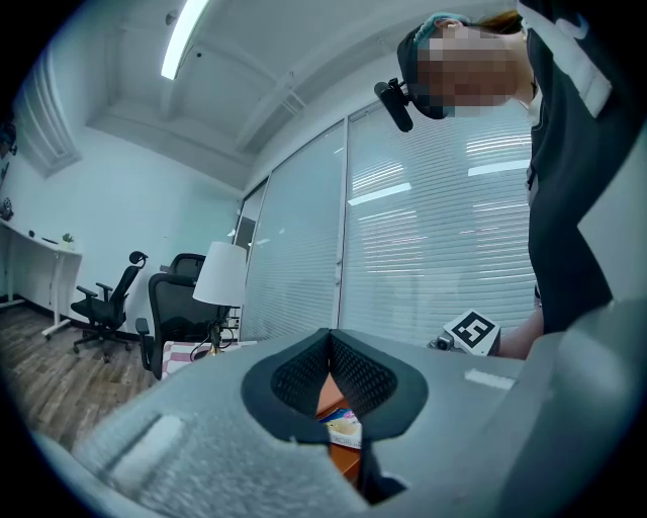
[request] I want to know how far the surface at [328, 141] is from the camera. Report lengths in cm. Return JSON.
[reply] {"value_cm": 107.0}
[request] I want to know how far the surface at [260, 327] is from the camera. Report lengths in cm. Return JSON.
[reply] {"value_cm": 103.2}
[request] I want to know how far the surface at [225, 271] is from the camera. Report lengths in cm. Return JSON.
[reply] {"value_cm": 36.6}
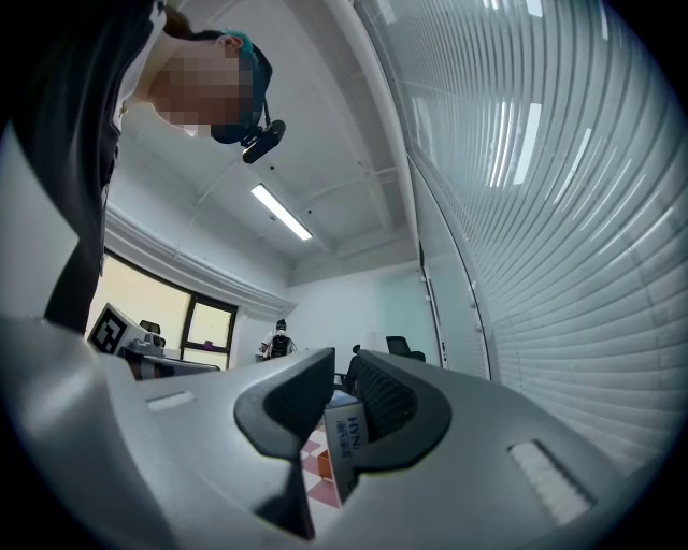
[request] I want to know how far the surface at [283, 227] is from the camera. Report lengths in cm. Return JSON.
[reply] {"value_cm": 321.3}
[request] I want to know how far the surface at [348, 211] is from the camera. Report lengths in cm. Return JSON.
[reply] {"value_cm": 302.8}
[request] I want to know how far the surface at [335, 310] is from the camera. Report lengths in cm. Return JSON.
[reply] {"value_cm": 306.9}
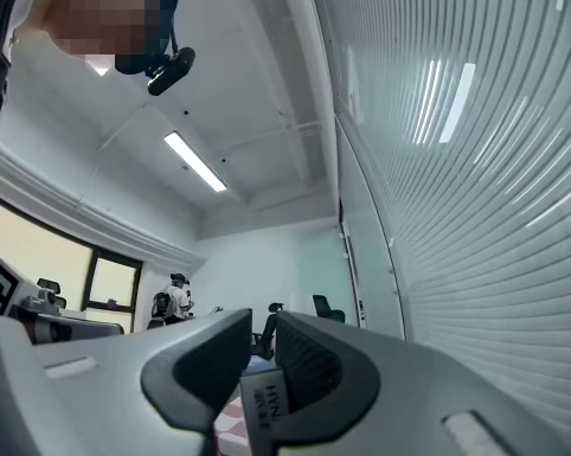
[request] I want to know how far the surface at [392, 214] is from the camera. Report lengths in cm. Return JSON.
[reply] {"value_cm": 74.8}
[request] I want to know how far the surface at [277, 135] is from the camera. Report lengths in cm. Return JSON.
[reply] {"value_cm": 266.6}
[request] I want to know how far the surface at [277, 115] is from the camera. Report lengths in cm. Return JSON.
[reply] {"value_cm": 232.6}
